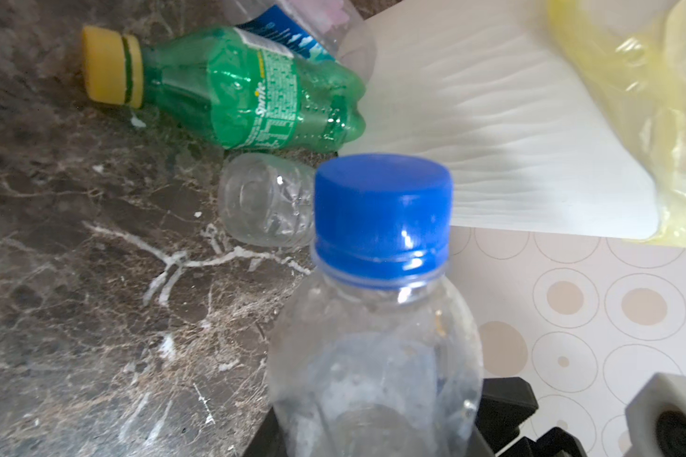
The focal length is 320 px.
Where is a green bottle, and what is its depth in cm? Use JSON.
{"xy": [252, 97], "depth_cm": 17.1}
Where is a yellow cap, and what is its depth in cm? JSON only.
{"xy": [112, 52], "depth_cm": 13.8}
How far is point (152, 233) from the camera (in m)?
0.180
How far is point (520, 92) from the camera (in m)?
0.215
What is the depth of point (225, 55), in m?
0.163
